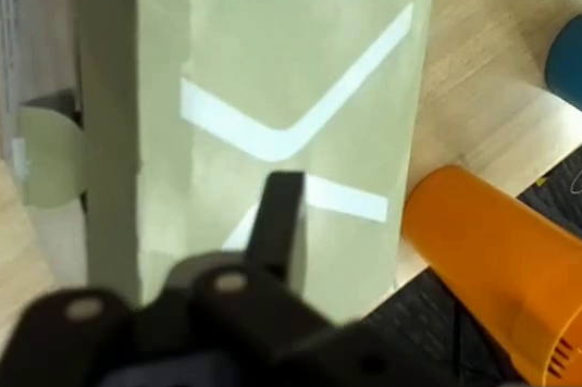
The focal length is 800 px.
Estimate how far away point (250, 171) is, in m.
0.22
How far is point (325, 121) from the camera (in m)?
0.24
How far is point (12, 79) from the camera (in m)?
0.32
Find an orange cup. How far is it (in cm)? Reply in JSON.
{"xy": [559, 299], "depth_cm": 42.0}
